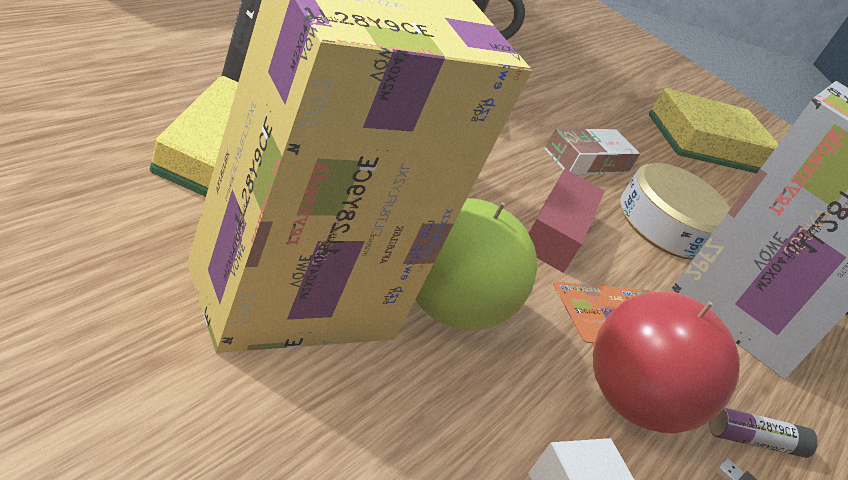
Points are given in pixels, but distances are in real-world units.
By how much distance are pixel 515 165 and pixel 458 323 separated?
0.235 m

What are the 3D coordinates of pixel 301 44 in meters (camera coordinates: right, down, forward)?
(-0.048, -0.076, 0.334)

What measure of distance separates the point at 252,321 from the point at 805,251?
35.8 cm

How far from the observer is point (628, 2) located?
3977 mm

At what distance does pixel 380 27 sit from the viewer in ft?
1.138

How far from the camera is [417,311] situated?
49.9 centimetres

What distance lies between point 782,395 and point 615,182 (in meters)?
0.226

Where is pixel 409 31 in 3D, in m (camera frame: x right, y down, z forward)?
(-0.006, -0.086, 0.354)

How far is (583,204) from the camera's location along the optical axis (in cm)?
61.3

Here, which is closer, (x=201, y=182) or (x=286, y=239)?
(x=286, y=239)

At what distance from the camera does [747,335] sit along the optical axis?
593 mm

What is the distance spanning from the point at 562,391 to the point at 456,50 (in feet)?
0.735

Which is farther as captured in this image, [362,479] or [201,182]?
[201,182]

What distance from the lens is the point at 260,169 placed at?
0.369 meters

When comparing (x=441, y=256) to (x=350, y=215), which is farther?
(x=441, y=256)

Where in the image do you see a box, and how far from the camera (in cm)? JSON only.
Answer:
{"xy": [591, 151], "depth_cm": 69.4}

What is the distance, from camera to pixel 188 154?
0.491 meters

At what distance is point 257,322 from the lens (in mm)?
415
